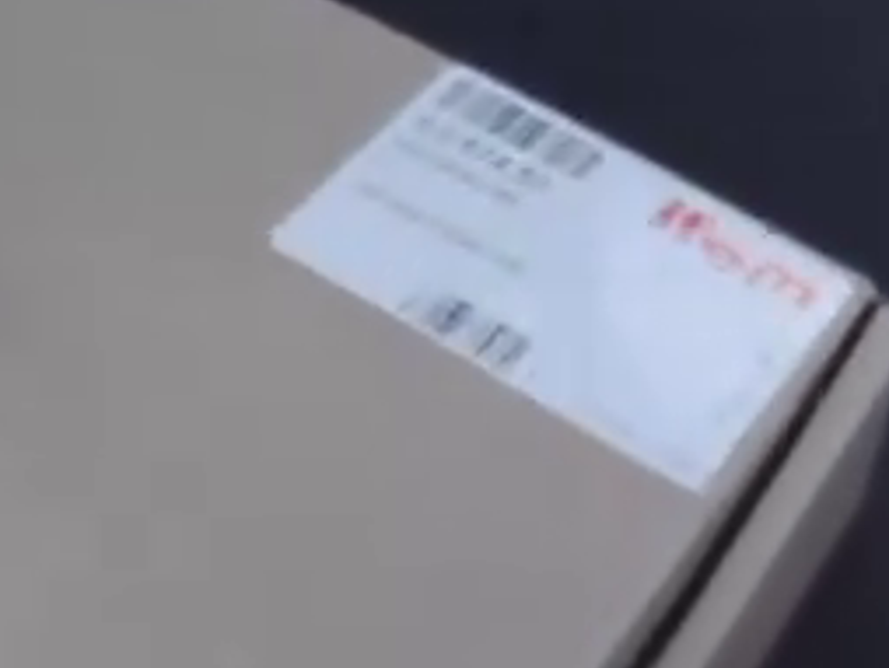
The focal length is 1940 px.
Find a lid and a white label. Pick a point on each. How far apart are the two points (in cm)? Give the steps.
Lid: at (211, 466), depth ≈ 26.0 cm
White label: at (575, 271), depth ≈ 26.6 cm
Difference in the image plane ≈ 5.7 cm
Depth difference = 26.6 - 26.0 = 0.6 cm
Straight-line distance = sqrt(difference in the image plane^2 + depth difference^2) = sqrt(5.7^2 + 0.6^2) = 5.7 cm
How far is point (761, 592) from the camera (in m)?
0.277
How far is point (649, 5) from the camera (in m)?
0.384
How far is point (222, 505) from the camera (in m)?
0.258
